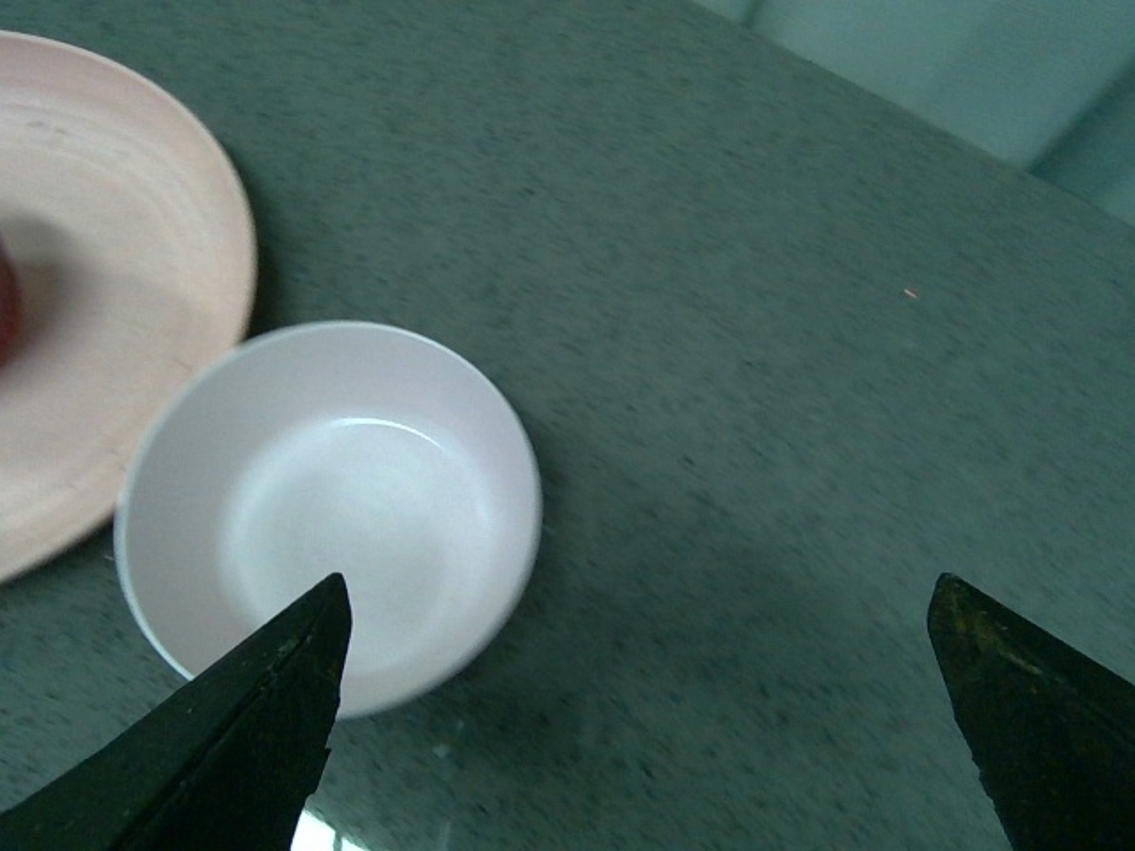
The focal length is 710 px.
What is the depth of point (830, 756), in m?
0.242
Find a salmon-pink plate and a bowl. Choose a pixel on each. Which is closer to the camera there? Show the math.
Salmon-pink plate: pixel (128, 238), depth ≈ 28.1 cm
Bowl: pixel (348, 447), depth ≈ 25.2 cm
Compare the depths: 25.2 < 28.1
Closer: bowl
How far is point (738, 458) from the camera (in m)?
0.280
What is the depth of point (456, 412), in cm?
23.9
